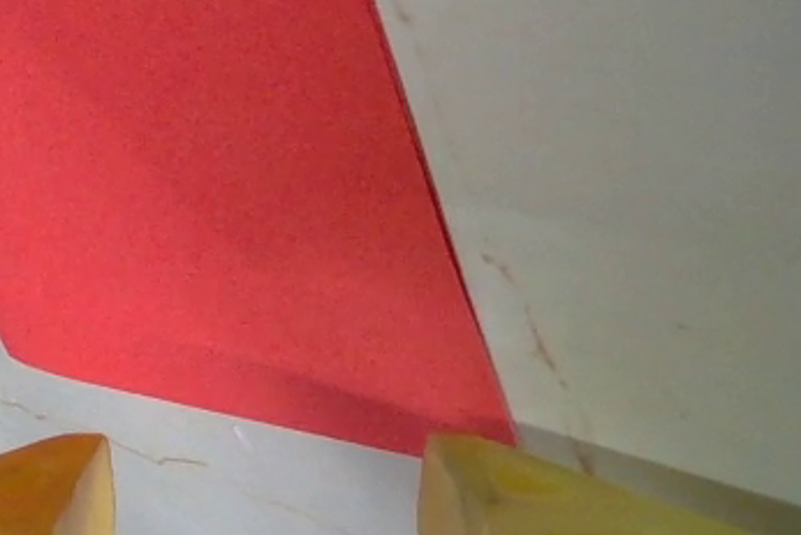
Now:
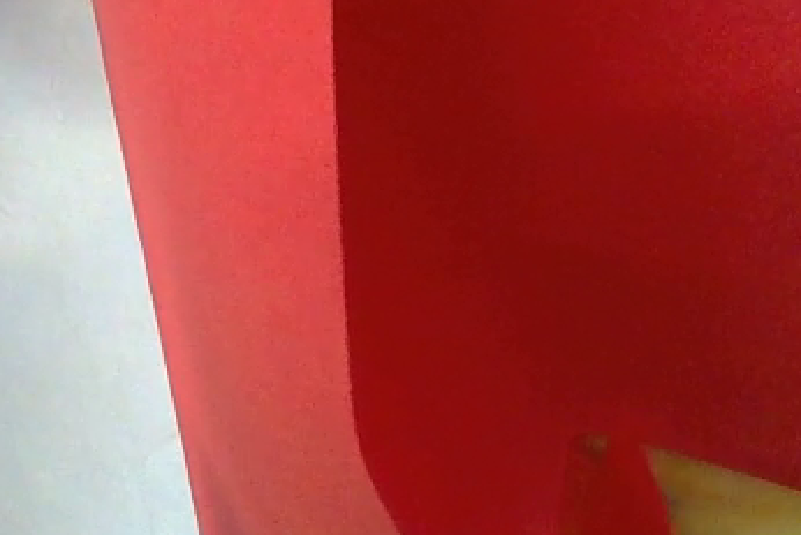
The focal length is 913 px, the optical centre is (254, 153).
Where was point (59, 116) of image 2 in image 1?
out of view
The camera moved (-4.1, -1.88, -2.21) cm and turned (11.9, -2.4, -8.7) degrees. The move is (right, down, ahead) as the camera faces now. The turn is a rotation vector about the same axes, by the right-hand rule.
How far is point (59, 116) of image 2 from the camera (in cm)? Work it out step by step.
Same point in image 1: out of view, so can't triangulate
Estimated depth ≈ 18.6 cm
